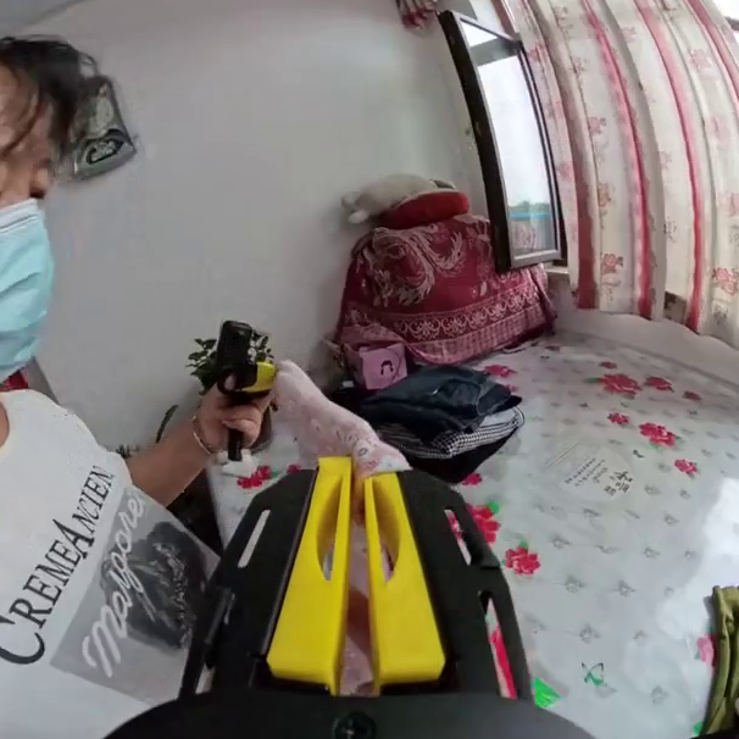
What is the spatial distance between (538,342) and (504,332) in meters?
0.24

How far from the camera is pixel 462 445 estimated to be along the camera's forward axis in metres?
0.84

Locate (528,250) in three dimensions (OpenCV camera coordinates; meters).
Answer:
(0.818, -0.649, 1.692)

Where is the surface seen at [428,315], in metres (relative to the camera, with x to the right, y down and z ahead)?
(0.249, -0.234, 1.469)

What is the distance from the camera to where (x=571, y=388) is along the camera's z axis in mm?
1266

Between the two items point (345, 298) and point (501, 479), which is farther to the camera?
point (345, 298)

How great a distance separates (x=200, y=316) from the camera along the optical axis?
4.718 feet

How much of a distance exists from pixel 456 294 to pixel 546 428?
699mm

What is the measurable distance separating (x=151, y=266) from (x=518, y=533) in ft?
5.37

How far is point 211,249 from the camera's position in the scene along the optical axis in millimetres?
1406

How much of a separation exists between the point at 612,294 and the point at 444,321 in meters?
0.80

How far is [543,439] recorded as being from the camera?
99.8cm

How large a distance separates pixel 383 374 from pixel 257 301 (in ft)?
2.24

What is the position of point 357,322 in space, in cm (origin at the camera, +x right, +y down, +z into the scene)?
(-5.2, -22.4, 164.6)

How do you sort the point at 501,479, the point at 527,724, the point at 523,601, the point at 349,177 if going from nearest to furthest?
the point at 527,724 → the point at 523,601 → the point at 501,479 → the point at 349,177

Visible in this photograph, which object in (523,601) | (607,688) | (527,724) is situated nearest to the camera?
(527,724)

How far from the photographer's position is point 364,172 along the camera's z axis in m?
1.62

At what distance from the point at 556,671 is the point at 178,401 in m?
1.65

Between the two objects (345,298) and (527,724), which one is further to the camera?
(345,298)

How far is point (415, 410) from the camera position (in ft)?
2.77

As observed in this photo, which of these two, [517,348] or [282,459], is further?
[517,348]

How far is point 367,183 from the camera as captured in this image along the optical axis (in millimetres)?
1645

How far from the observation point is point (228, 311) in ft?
4.91
